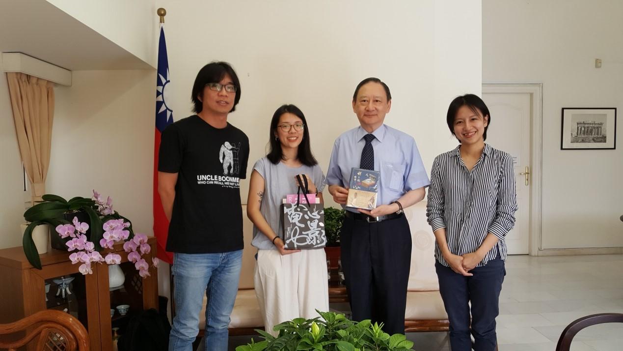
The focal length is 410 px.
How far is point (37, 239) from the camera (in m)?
2.273
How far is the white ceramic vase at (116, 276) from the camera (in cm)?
255.3
